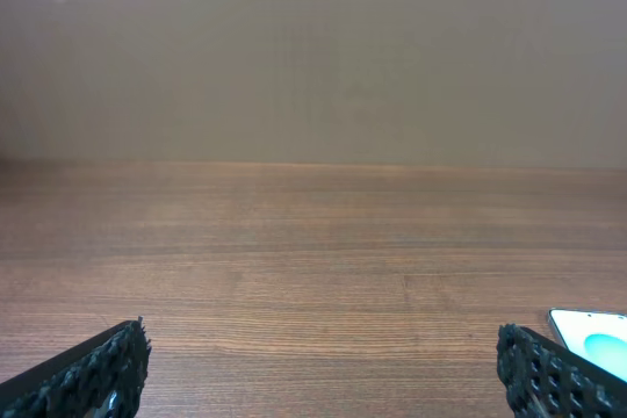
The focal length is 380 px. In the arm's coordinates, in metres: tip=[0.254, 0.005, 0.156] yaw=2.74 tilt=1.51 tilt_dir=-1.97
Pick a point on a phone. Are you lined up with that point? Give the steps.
Phone: at (602, 336)
Going straight down, the gripper lands: below the image
Error right in the image ≈ 0.230 m
Error up in the image ≈ 0.152 m
Image right, in the arm's axes = (cos(yaw), sin(yaw)) = (cos(2.74), sin(2.74)) = (-0.920, 0.391)
Image up, in the arm's axes = (-sin(yaw), cos(yaw)) = (-0.391, -0.920)
Move = error right * image right + error up * image up = 0.230 * (-0.920, 0.391) + 0.152 * (-0.391, -0.920) = (-0.271, -0.050) m
Goal = tip + move = (0.254, 0.005) + (-0.271, -0.050) = (-0.017, -0.045) m
Length of the move = sqrt((-0.271)^2 + (-0.050)^2) = 0.276 m
Lined up (within 0.02 m)? 0.276 >= 0.02, so no
